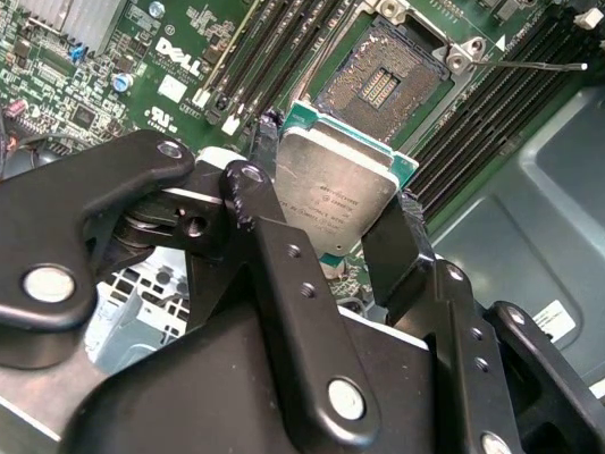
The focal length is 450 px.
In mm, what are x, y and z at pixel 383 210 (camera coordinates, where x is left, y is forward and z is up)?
(-27, 150, 6)

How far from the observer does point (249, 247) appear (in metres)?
0.09

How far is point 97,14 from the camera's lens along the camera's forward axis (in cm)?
22.0

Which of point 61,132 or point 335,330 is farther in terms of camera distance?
point 61,132

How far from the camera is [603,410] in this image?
3.58 inches

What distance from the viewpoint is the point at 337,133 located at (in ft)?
0.46

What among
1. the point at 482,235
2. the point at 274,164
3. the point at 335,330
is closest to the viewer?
the point at 335,330

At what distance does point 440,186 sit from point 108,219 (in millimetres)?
226

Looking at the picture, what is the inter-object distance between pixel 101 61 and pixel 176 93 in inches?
1.71

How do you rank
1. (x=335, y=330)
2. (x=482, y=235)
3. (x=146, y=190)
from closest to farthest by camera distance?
(x=335, y=330)
(x=146, y=190)
(x=482, y=235)

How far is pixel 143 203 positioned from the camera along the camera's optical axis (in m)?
0.10

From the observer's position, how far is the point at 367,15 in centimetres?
22.5

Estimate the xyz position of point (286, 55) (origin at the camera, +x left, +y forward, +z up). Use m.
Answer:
(0.008, 0.236, 0.092)

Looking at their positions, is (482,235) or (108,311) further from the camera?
(108,311)

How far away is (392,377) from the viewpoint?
8.3cm

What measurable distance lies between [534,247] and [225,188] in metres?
0.17

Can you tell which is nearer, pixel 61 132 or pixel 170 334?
pixel 170 334

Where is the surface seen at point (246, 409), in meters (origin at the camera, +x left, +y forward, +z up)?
(0.008, 0.064, -0.026)

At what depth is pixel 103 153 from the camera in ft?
0.31

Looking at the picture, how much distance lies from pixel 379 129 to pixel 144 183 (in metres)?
0.19

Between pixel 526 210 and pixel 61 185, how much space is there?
8.84 inches

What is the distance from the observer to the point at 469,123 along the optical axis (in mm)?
255

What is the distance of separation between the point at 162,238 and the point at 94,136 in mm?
190
